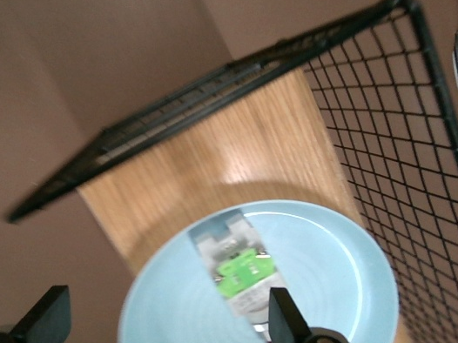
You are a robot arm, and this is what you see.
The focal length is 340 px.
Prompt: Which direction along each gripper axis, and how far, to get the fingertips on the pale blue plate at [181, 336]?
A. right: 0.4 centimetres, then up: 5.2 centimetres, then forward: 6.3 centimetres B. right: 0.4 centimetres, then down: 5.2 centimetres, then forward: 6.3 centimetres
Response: B

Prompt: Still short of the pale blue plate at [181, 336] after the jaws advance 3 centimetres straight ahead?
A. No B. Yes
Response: B

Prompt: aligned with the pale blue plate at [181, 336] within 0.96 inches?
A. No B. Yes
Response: A

